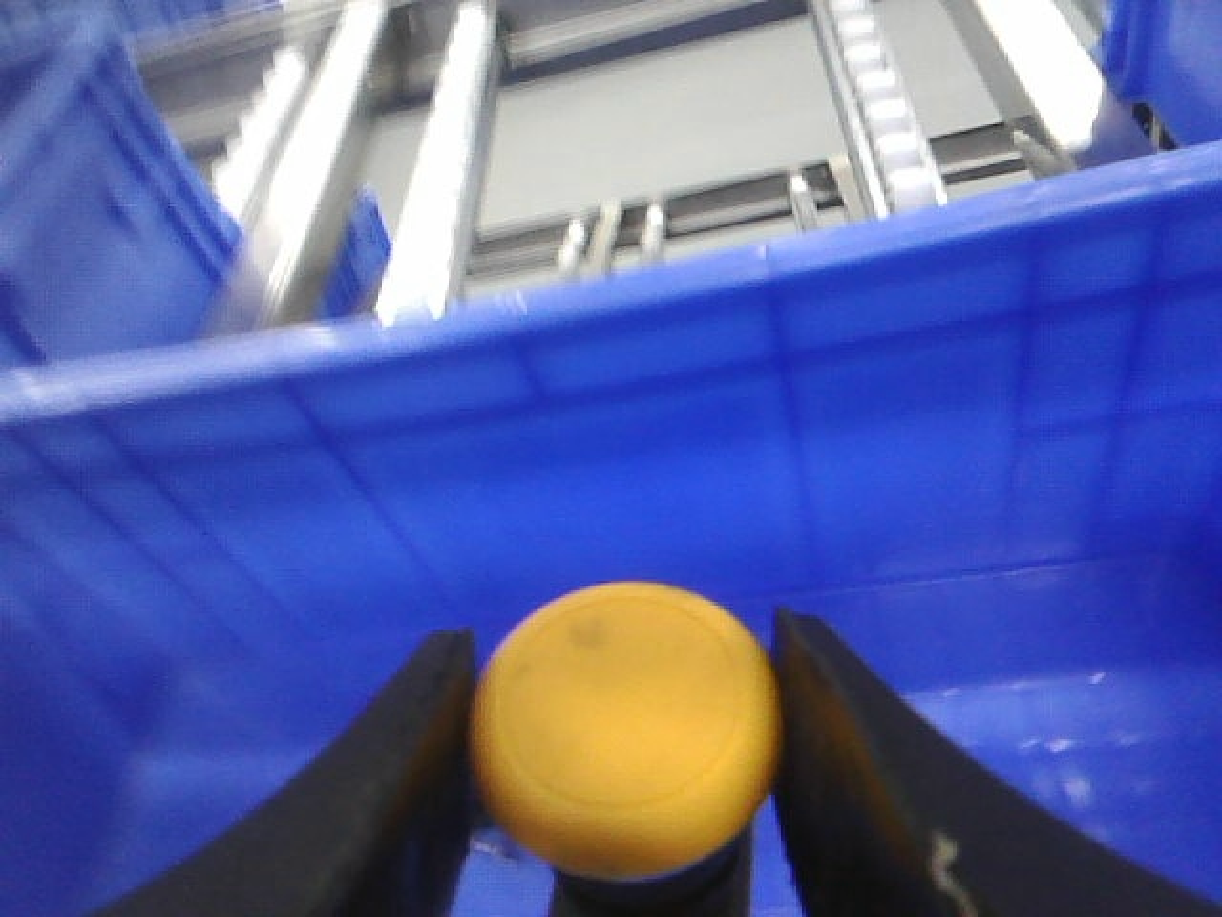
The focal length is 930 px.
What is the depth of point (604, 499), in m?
0.299
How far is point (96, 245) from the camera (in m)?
0.463
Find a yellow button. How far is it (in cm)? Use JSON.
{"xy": [625, 717], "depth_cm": 9.7}
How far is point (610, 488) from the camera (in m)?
0.294
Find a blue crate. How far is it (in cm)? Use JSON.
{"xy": [117, 239], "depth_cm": 48.2}
